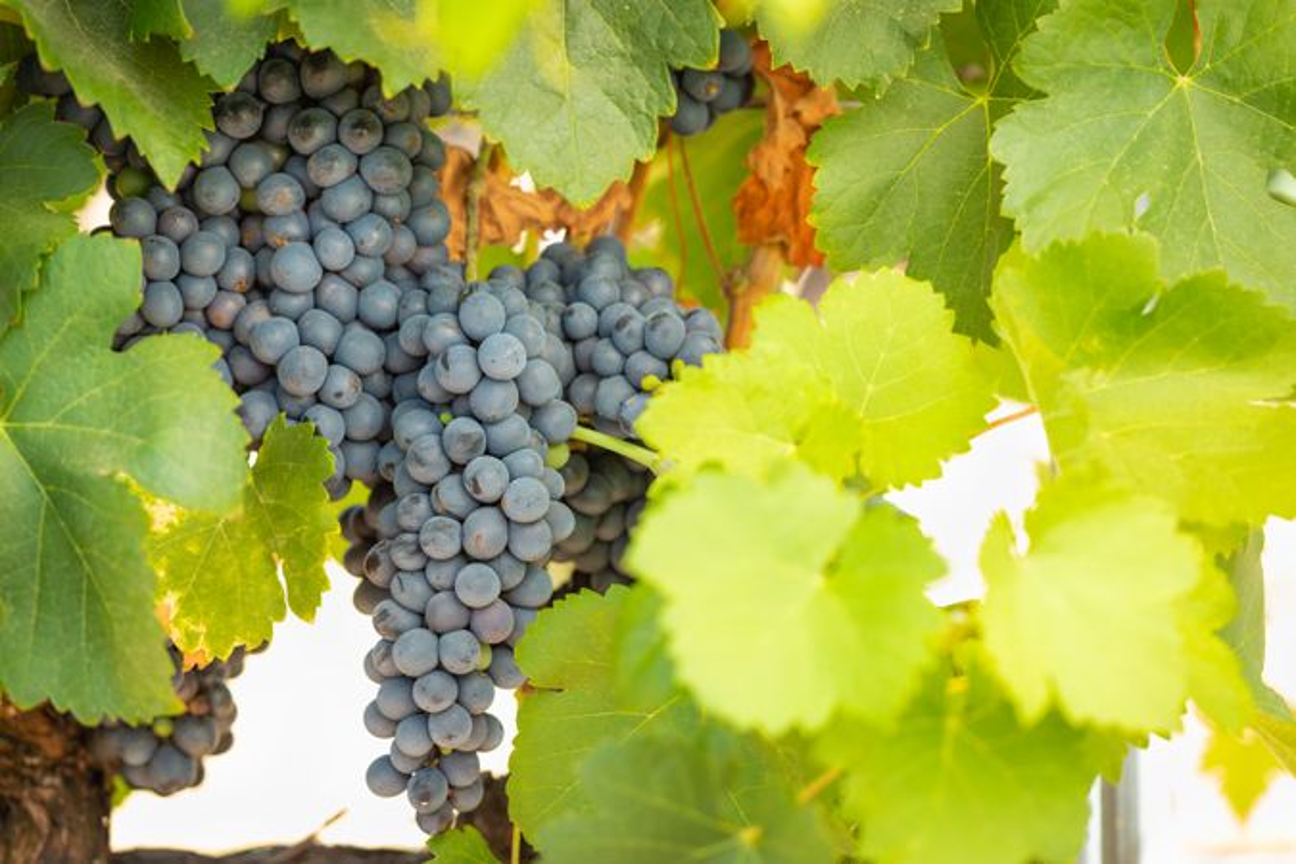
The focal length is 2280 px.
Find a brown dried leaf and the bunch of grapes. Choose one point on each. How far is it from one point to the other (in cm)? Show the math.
Brown dried leaf: at (784, 164), depth ≈ 79.5 cm
Bunch of grapes: at (302, 248), depth ≈ 68.7 cm
Difference across the image ≈ 15.7 cm
Depth difference = 79.5 - 68.7 = 10.8 cm
Straight-line distance = √(difference across the image² + depth difference²) = √(15.7² + 10.8²) = 19.1 cm
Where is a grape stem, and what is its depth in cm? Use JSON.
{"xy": [475, 206], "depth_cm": 76.2}
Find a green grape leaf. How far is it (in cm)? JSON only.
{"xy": [832, 390], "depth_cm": 61.7}
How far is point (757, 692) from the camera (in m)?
0.521
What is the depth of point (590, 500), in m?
0.714
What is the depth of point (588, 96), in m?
0.688
